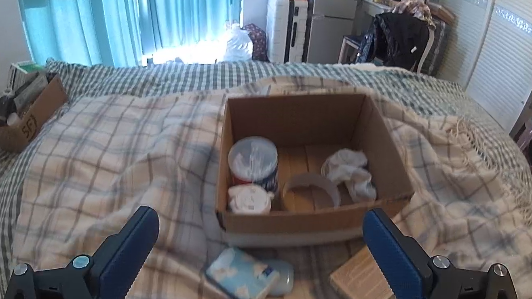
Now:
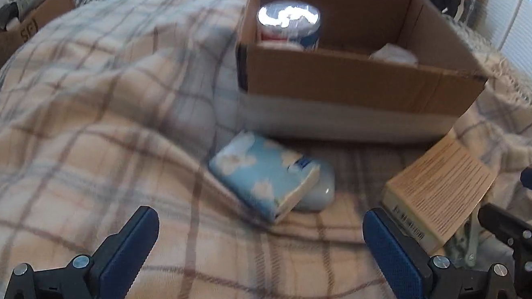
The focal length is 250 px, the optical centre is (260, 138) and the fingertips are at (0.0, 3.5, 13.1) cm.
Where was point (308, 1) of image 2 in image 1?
[270, 131]
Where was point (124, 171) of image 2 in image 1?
[151, 285]
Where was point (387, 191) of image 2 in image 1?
[331, 280]
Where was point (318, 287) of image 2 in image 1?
out of view
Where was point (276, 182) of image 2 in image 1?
[250, 287]
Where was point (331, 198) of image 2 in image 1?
[291, 287]
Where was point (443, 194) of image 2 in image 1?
[372, 281]
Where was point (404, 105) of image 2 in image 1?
[342, 225]
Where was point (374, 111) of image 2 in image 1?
[318, 233]
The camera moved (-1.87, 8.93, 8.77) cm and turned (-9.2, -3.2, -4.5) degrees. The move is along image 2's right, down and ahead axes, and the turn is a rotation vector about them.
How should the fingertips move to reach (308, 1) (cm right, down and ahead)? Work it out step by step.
Same point in image 1: (270, 131)
Lens distortion: too large to triangulate
Depth by eye ≈ 28.1 cm
Right of the camera ≈ 6.2 cm
Down from the camera ≈ -17.6 cm
From the fingertips = (right, down, depth) − fingertips = (6.2, -17.6, 28.1) − (0.0, 3.5, 13.1) = (6.2, -21.1, 15.0) cm
Would the fingertips close on that exact spot? no
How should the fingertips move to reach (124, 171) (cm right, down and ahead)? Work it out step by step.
Same point in image 1: (151, 285)
Lens distortion: too large to triangulate
Depth by eye ≈ 15.8 cm
Right of the camera ≈ -9.6 cm
Down from the camera ≈ 2.3 cm
From the fingertips = (right, down, depth) − fingertips = (-9.6, 2.3, 15.8) − (0.0, 3.5, 13.1) = (-9.6, -1.2, 2.7) cm
Would the fingertips close on that exact spot? no
